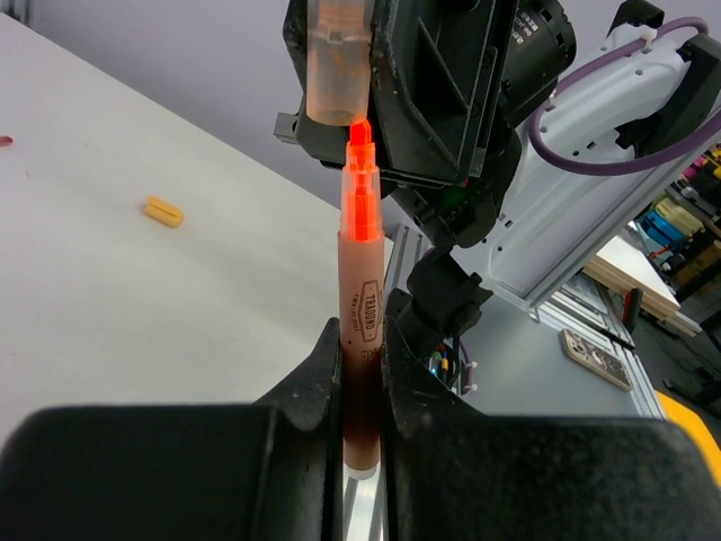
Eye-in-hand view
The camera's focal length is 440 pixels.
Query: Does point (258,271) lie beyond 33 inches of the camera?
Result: no
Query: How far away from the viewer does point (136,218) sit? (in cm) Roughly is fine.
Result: The depth is 50 centimetres.
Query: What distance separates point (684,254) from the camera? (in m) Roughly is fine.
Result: The camera is 4.06 metres from point (684,254).
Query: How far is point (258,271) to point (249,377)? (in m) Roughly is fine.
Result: Roughly 0.15 metres.
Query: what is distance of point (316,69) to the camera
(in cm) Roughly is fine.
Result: Estimated at 8 centimetres.
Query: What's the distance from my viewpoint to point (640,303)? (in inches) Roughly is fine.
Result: Its depth is about 40 inches.
